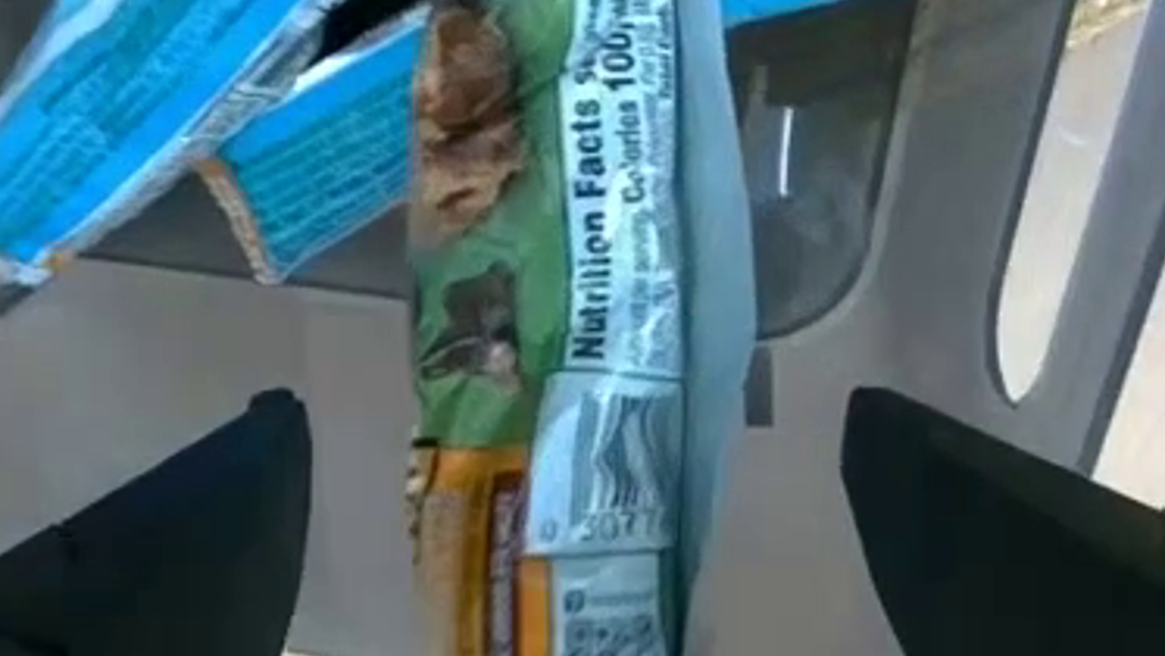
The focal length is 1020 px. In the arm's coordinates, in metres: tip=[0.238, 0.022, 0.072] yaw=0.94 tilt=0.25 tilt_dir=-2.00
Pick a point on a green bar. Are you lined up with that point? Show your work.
Green bar: pixel (560, 310)
Where the gripper would land: (603, 443)
Offset right in the picture ~ -0.006 m
Offset up in the picture ~ 0.014 m
Picture right, in the arm's axes = (cos(yaw), sin(yaw)) = (cos(0.94), sin(0.94)) = (0.590, 0.808)
Picture up, in the arm's axes = (-sin(yaw), cos(yaw)) = (-0.808, 0.590)
Move = offset right * picture right + offset up * picture up = -0.006 * (0.590, 0.808) + 0.014 * (-0.808, 0.590) = (-0.015, 0.003) m
Target = tip + move = (0.238, 0.022) + (-0.015, 0.003) = (0.223, 0.025) m
Length of the move = sqrt((-0.015)**2 + 0.003**2) = 0.015 m
Lined up (within 0.02 m)? 0.015 < 0.02, so yes
